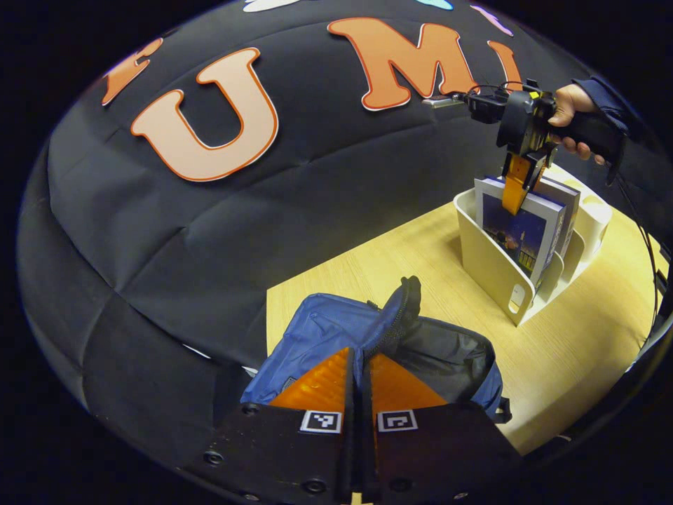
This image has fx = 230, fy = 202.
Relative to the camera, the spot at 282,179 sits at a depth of 470 millimetres.
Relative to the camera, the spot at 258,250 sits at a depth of 589 millimetres.
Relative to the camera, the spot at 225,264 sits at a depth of 582 millimetres.
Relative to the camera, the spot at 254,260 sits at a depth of 608 millimetres.
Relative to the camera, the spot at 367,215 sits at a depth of 590 millimetres.
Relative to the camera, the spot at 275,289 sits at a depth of 682 millimetres.
